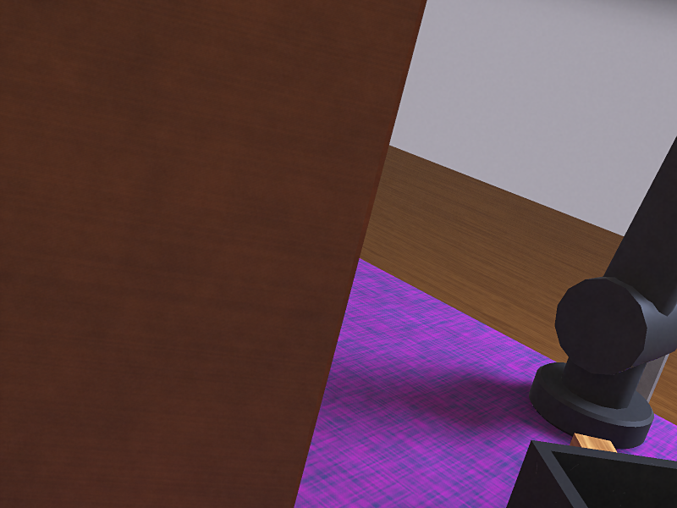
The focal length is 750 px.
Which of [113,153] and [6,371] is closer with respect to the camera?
[113,153]

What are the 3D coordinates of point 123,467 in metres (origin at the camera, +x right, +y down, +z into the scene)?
(-0.118, 0.117, 0.410)

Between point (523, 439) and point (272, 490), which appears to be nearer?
point (272, 490)

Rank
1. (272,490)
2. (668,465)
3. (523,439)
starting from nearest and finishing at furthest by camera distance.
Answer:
(272,490) → (668,465) → (523,439)

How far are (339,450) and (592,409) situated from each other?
0.976ft

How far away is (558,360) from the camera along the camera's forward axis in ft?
9.117

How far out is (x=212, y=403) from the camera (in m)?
0.408

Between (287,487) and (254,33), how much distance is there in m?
0.257

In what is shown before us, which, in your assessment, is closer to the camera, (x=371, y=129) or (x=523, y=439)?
(x=371, y=129)

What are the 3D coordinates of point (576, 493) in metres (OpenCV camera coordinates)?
(0.178, 0.179, 0.558)

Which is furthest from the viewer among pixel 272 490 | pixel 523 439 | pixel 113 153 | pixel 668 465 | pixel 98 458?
pixel 523 439

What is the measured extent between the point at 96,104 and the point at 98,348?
0.124m

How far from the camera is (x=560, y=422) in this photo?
0.805 meters

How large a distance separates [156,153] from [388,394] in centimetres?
50.4

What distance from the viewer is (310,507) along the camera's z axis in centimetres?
58.8

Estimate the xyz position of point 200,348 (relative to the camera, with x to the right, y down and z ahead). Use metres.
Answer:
(-0.073, 0.050, 0.394)

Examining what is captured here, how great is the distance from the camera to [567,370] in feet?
2.751

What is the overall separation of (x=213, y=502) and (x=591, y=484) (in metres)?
0.348

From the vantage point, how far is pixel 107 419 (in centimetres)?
39.7

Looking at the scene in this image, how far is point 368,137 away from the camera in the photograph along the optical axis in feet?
1.222

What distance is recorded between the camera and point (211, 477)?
1.394ft

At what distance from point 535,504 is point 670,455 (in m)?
0.307

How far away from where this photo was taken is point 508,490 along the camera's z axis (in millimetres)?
676
